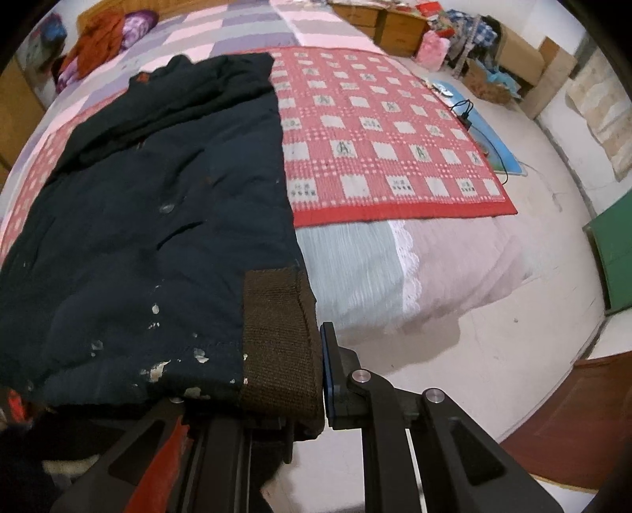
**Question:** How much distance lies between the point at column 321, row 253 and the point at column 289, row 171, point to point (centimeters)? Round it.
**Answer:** ~14 centimeters

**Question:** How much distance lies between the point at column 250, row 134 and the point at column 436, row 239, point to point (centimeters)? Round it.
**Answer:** ~32 centimeters

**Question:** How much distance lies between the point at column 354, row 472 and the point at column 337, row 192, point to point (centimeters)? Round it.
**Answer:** ~83 centimeters

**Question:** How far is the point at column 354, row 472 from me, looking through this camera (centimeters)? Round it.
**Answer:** I'd estimate 58 centimeters.

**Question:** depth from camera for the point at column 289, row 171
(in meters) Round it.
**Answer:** It's about 0.35 meters away.

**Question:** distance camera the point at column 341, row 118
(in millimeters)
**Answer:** Its depth is about 403 millimeters.

